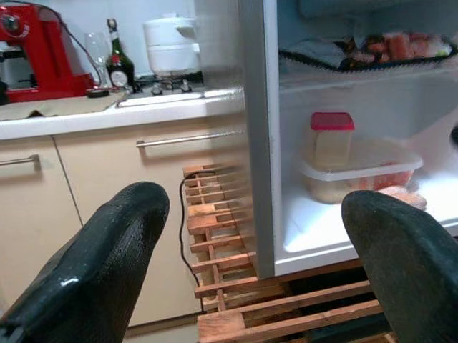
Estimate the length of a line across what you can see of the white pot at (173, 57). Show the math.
Actual size ≈ 8.8 cm
Edges: (173, 46), (174, 74)
Apparent size = √((174 − 173)² + (74 − 46)²) = 28 px
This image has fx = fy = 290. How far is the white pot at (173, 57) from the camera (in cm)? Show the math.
Depth = focal length × actual size / apparent size = 290 × 8.8 / 28 = 91.1 cm
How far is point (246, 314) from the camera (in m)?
0.35
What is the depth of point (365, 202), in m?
0.09
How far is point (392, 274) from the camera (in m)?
0.08
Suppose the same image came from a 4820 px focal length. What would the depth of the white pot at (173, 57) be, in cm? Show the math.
Depth = focal length × actual size / apparent size = 4820 × 8.8 / 28 = 1514.9 cm
